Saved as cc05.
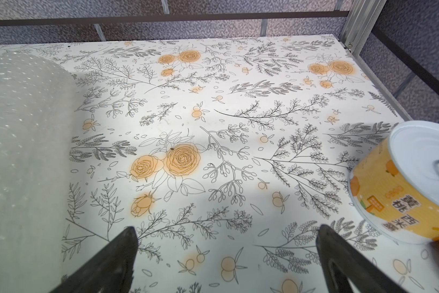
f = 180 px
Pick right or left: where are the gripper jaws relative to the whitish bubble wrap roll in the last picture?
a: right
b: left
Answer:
a
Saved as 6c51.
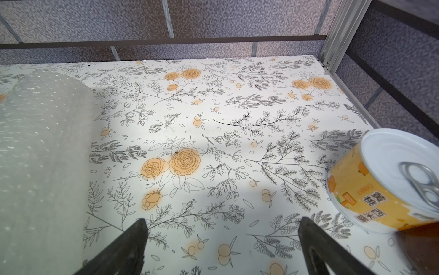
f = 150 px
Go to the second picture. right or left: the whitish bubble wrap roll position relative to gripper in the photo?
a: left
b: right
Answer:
a
